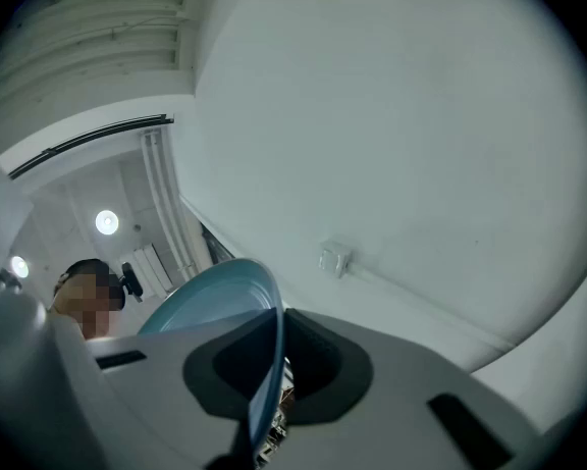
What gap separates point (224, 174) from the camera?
2.528ft

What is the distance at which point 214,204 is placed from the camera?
1.048 metres

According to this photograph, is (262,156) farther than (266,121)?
Yes

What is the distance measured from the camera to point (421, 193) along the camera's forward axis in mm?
241

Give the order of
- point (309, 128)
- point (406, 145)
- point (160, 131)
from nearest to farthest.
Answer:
point (406, 145) < point (309, 128) < point (160, 131)

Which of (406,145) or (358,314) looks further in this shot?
(358,314)

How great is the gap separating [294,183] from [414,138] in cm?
33.1

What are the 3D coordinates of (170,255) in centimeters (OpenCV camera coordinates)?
(-307.0, 52.7, 319.7)

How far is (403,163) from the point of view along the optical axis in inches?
9.67

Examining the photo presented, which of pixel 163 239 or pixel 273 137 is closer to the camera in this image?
pixel 273 137

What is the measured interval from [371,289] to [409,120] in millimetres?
403

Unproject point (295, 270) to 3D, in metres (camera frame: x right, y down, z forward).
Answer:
(0.007, 0.144, 0.611)

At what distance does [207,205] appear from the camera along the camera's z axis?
121.1 centimetres

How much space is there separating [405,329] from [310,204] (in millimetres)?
457

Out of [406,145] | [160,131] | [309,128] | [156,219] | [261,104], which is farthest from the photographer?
[156,219]

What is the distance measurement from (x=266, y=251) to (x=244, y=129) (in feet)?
1.777

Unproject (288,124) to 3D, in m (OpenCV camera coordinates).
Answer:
(-0.010, -0.319, 0.389)

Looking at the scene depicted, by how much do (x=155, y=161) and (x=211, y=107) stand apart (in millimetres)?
2686

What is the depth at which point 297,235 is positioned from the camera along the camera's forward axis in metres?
0.534

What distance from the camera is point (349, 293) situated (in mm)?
456

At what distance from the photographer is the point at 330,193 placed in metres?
0.388

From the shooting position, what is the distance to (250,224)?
74.3 cm

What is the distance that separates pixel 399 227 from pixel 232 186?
744mm
